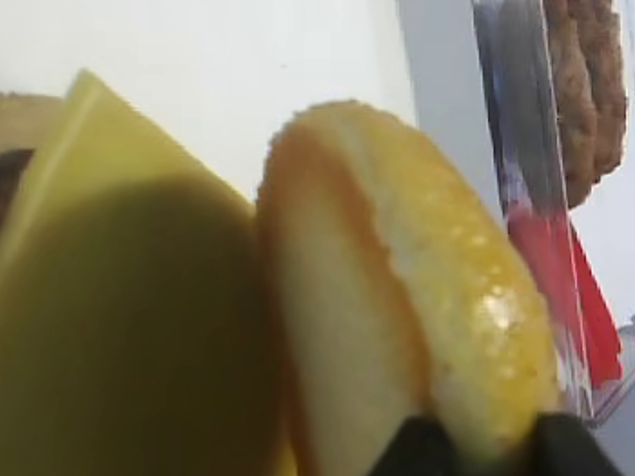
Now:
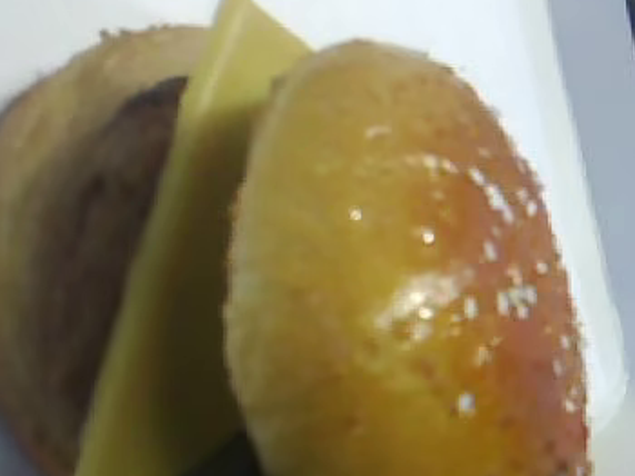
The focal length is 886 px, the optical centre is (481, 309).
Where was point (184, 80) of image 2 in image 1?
[28, 154]
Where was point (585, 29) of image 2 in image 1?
[445, 118]
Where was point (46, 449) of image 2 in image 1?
out of view
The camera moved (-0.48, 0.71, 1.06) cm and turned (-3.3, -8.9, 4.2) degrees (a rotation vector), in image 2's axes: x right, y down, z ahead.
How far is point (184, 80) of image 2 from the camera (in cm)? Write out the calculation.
Same point in image 1: (28, 154)
Lens distortion: small
Corrected for the turn = (28, 154) rotated by (3.3, 8.9, -4.2) degrees = (175, 140)
Shift in y = 140 - 80 = 60 px
Pixels from centre = 140 - 309 = -169 px
Depth = (focal length · move down - pixels from centre · move ahead) / shift = (886 · 0.71 - (-169) · 1.06) / 60 = (629.06 - (-179.14)) / 60 = 808.2 / 60 = 13.5 cm
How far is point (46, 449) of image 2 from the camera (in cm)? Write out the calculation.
Same point in image 1: out of view, so can't triangulate
Depth ≈ 13.7 cm
